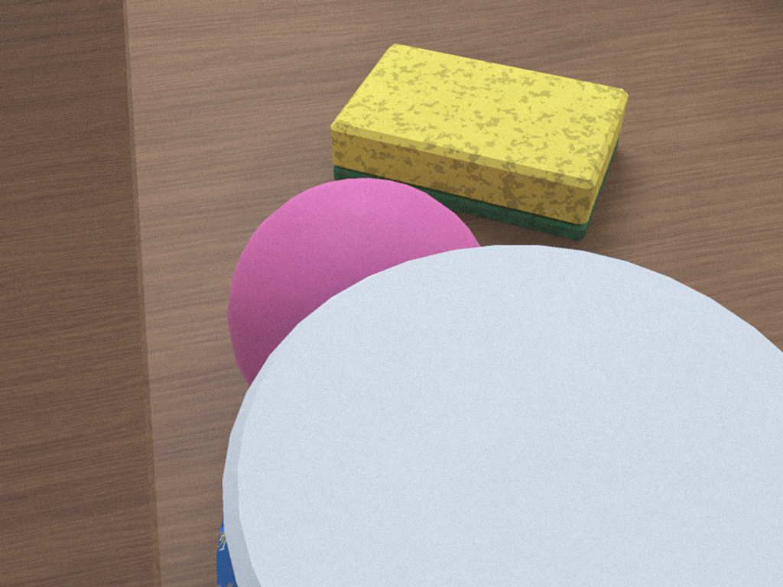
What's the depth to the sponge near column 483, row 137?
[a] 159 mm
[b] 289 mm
b
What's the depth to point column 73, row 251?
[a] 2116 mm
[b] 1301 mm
b
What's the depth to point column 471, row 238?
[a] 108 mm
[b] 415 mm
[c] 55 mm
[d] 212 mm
d
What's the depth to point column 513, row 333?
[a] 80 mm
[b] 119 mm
b
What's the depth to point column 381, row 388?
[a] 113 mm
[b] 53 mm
a
